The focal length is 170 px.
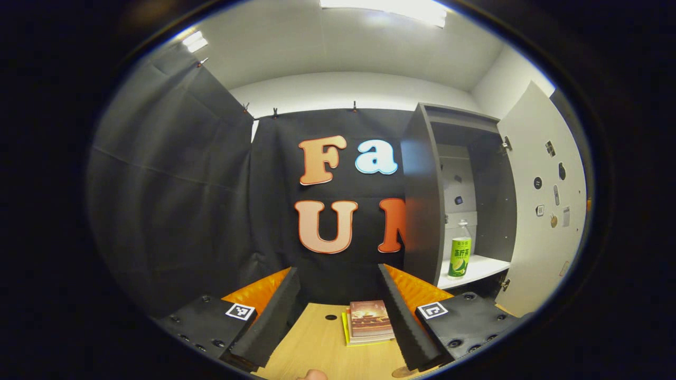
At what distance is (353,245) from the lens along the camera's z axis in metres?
0.815

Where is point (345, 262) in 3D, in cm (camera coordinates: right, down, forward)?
(4.2, 40.8, 80.6)

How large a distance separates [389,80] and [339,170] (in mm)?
1887

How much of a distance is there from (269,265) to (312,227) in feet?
1.203

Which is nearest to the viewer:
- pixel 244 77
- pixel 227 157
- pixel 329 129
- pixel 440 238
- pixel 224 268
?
pixel 440 238

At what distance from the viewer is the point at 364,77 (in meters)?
1.725

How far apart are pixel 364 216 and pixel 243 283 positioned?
75.5cm

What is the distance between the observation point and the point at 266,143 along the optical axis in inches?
38.57

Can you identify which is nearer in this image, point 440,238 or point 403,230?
point 440,238

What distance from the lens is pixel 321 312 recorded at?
67.9 centimetres

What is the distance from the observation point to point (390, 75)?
1.719 m

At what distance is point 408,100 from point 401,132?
115.5 centimetres

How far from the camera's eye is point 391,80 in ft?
5.576

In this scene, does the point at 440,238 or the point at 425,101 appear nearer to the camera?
the point at 440,238

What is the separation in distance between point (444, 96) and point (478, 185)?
77.79 inches

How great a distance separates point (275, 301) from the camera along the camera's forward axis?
0.279ft

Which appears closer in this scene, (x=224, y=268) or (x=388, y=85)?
(x=224, y=268)

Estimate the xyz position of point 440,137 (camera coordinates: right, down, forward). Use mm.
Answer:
(451, -277, 603)

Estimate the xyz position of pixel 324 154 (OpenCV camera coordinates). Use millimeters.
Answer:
(-72, -249, 943)

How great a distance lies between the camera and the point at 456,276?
0.355 m

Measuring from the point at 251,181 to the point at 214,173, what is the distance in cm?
28.4

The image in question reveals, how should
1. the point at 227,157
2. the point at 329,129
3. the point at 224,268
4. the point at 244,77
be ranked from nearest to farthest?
the point at 224,268, the point at 227,157, the point at 329,129, the point at 244,77

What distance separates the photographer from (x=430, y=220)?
0.445 m
